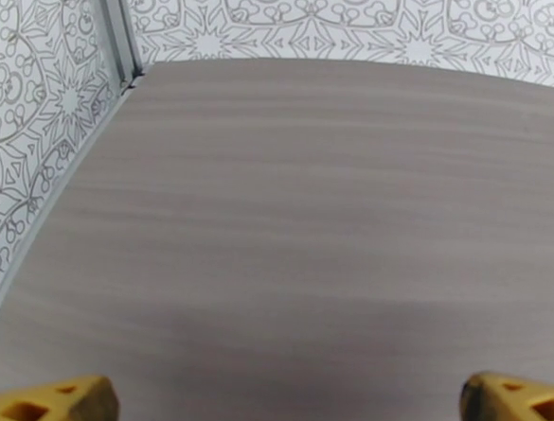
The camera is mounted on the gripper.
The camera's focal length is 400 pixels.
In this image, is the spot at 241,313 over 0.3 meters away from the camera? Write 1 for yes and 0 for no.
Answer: 0
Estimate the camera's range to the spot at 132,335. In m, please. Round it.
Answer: about 0.20 meters
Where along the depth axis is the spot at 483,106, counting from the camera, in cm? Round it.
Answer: about 33 centimeters
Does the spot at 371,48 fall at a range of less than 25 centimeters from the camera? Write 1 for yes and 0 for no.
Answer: 0
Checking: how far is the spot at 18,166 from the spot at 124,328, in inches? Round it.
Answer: about 9 inches
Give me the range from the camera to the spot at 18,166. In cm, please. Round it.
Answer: about 31 centimeters
